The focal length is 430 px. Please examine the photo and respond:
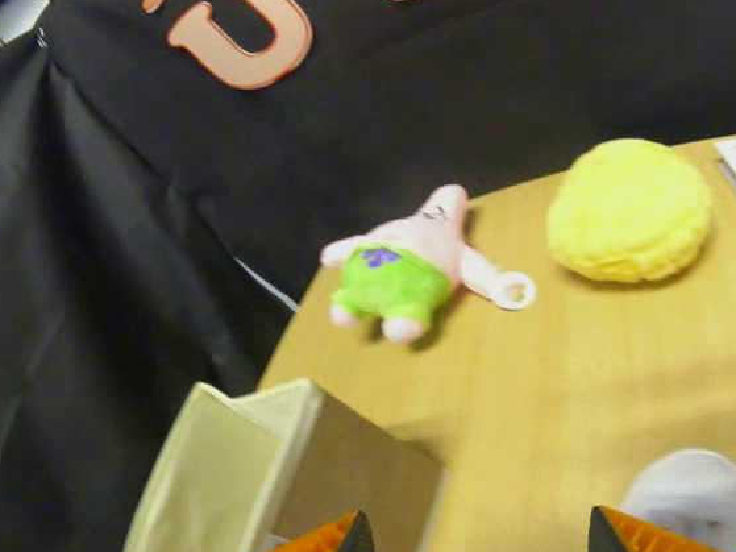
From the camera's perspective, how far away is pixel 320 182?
90.5 cm

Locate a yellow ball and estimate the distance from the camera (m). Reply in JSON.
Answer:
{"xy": [631, 211], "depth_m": 0.295}

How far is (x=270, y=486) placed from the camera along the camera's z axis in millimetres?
200

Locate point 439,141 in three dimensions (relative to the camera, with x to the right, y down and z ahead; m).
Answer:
(0.112, -0.274, 0.725)

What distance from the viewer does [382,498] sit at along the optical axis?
262 mm

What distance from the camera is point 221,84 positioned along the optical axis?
797 millimetres

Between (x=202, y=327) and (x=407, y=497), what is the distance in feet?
2.75

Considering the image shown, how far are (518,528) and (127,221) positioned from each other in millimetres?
1056

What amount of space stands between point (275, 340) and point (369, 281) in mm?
722

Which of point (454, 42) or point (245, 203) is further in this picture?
point (245, 203)

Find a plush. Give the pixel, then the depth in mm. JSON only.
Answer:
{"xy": [406, 265], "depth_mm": 459}

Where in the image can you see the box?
(254, 481)

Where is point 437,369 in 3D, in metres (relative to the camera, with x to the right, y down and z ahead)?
(0.072, 0.113, 0.441)

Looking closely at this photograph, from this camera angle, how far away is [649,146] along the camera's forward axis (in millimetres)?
322

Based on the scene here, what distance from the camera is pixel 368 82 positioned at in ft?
2.27

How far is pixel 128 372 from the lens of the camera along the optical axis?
32.65 inches

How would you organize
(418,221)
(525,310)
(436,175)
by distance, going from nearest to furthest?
(525,310) → (418,221) → (436,175)

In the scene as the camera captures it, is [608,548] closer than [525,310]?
Yes

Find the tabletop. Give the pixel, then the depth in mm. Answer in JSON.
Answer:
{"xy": [570, 402], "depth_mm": 309}

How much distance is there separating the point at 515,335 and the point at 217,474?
1.093 feet

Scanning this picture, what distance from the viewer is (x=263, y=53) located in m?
0.72
